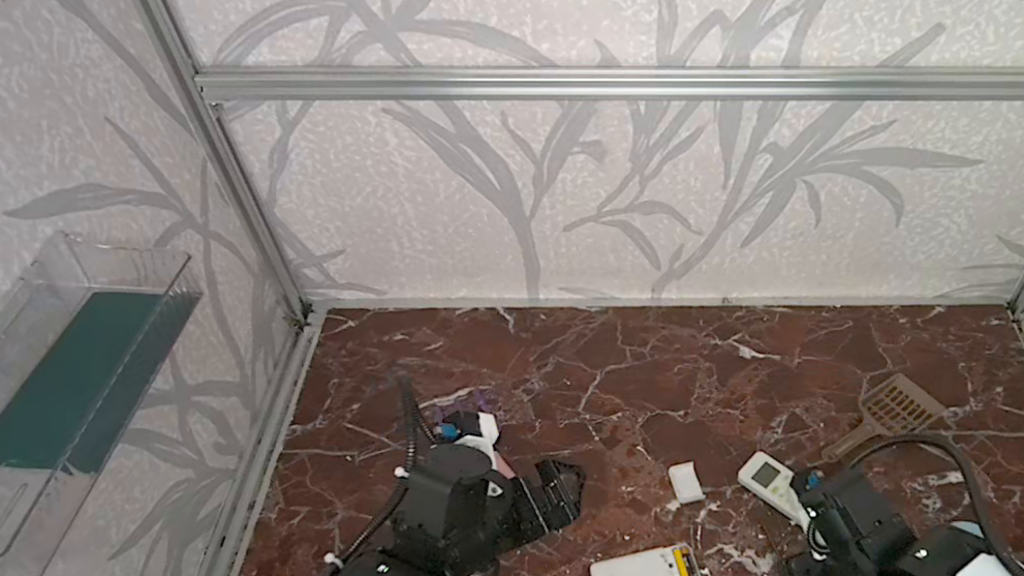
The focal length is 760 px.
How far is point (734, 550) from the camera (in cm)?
97.0
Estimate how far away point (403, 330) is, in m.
1.22
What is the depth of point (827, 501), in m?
0.69
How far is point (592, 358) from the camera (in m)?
1.19
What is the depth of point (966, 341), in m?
1.21
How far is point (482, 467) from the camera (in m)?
0.65
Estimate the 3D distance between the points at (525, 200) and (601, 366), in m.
0.28
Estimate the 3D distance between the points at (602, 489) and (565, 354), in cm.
25.4
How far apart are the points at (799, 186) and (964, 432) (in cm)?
43.1
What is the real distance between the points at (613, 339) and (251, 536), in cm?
58.0
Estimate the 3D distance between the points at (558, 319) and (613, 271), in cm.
12.0
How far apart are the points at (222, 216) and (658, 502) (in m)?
0.73
